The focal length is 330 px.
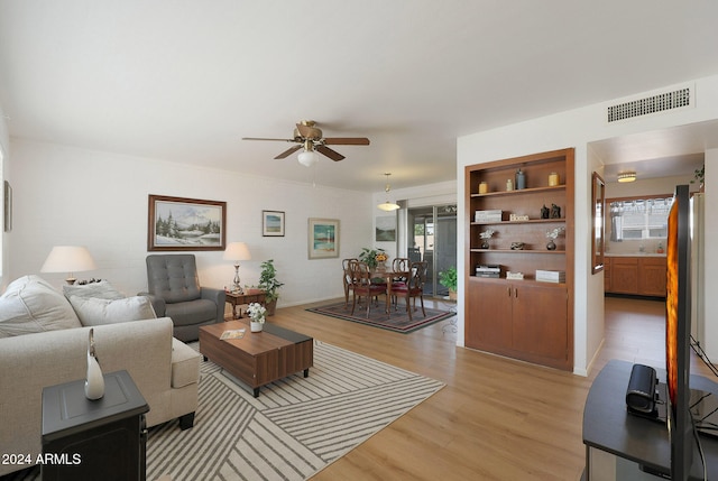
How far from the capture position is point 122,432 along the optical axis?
121cm

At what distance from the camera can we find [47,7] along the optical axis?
5.78ft

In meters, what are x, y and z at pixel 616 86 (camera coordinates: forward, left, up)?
(2.68, -2.08, 1.24)

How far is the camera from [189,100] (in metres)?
2.92

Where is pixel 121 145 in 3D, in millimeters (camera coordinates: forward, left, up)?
(4191, 3009, 1209)

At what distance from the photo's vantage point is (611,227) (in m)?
7.52

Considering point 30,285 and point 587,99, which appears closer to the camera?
point 30,285

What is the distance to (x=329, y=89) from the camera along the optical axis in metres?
2.70

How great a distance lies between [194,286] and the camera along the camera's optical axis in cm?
472

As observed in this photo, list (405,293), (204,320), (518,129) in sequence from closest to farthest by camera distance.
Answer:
(518,129) < (204,320) < (405,293)

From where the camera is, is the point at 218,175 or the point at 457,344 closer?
the point at 457,344

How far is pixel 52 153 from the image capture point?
411 centimetres

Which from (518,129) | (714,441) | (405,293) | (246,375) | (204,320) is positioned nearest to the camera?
(714,441)

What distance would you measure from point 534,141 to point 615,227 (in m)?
5.72

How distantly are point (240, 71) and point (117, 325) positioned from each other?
75.2 inches

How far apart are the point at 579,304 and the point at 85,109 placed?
5035 millimetres

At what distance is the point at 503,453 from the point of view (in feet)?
6.57

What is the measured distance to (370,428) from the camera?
226 centimetres

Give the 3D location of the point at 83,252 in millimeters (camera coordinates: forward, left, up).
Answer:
(3842, 3201, -143)

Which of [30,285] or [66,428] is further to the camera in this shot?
[30,285]

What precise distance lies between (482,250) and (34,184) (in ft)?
17.8

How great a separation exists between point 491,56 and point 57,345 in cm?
311

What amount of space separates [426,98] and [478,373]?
2615 mm
